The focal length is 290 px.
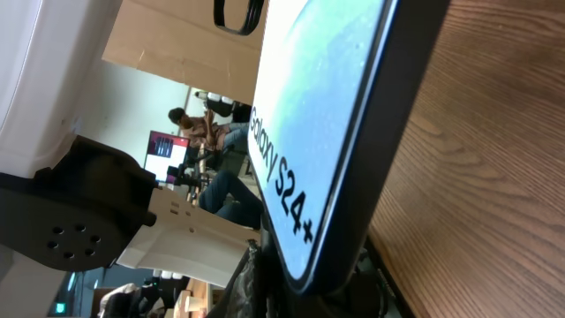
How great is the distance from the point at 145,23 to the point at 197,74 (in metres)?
0.159

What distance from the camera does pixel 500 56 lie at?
13.41 inches

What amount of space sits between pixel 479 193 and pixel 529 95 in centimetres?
11.6

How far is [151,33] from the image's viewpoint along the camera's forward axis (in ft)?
2.193

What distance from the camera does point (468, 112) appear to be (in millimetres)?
362

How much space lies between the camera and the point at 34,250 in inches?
7.91

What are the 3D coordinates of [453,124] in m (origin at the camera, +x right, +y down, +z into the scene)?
(0.230, -0.043, 0.378)

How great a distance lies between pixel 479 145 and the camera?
340mm

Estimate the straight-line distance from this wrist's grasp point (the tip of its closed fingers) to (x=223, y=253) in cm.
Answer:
19.7

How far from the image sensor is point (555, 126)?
0.905 ft

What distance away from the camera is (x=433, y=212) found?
14.86 inches

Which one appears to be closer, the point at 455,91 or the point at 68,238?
the point at 68,238

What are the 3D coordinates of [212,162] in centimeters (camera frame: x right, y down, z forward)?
(-76.2, 5.1, 322.7)

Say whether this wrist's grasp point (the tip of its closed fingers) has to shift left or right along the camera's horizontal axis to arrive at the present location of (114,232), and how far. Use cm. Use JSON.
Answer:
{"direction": "left", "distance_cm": 12.2}

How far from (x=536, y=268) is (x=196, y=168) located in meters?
2.675

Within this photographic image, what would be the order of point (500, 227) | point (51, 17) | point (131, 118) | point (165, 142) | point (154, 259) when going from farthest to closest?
point (131, 118) > point (165, 142) > point (500, 227) > point (154, 259) > point (51, 17)

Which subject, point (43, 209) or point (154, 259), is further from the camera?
point (154, 259)

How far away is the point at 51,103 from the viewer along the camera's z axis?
0.174 metres

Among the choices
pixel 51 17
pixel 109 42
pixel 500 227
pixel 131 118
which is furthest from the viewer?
pixel 131 118

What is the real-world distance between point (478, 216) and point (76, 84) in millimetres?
401

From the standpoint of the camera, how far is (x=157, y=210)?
24.4 centimetres

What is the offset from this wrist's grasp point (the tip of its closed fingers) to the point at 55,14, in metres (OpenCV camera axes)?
(-0.123, -0.113, 0.061)

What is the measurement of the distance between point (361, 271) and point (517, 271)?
0.197 m

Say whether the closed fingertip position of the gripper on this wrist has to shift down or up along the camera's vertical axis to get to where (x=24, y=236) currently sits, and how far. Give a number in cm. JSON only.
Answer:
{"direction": "down", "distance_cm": 1.9}

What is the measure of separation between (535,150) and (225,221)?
1.062ft

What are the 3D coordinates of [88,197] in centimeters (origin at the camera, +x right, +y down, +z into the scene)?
(-13.6, 2.8, 20.2)

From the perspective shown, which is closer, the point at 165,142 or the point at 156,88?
the point at 165,142
